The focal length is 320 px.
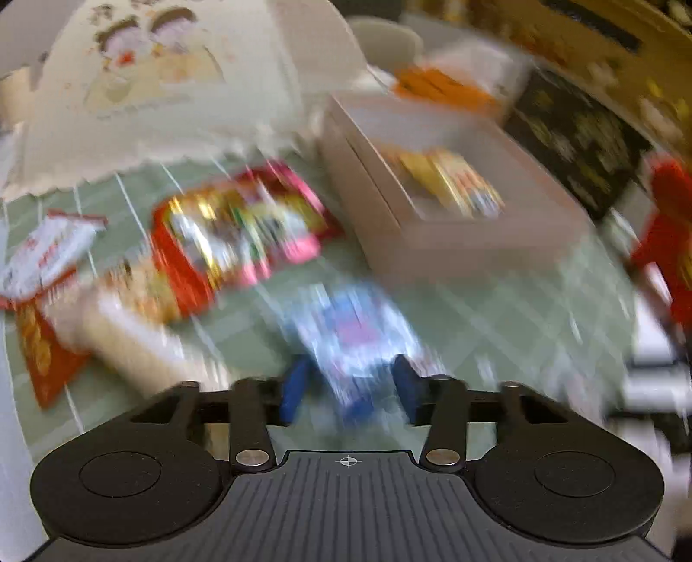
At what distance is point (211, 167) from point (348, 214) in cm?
14.3

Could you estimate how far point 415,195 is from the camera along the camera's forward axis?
0.286 meters

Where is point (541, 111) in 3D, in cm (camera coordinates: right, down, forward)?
(29.7, -26.8, 37.5)

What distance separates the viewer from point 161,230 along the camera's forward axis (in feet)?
0.625

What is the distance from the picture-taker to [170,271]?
0.573ft

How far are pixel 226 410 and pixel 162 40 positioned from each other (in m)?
0.369

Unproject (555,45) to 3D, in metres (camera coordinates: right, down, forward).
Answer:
(0.861, -0.996, 0.837)

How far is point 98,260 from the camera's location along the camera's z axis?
185 millimetres

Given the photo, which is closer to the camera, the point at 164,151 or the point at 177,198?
the point at 177,198

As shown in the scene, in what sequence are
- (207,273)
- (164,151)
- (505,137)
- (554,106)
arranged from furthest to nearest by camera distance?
(554,106) → (505,137) → (164,151) → (207,273)

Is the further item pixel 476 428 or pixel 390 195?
pixel 390 195

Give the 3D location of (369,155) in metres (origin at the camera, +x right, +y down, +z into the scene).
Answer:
(0.015, -0.091, 0.212)

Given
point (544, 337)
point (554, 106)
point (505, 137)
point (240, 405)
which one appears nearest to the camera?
point (240, 405)

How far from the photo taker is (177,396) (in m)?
0.083

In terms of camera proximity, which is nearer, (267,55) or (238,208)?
(238,208)

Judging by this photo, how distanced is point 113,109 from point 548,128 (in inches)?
22.40

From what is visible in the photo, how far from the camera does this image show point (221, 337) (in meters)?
0.172

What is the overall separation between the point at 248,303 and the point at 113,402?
0.334ft

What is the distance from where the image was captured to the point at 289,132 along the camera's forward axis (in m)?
0.310

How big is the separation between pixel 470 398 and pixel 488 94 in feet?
1.522

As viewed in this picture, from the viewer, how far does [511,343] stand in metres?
0.204

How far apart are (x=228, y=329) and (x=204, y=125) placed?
9.07 inches

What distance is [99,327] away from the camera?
0.409 ft
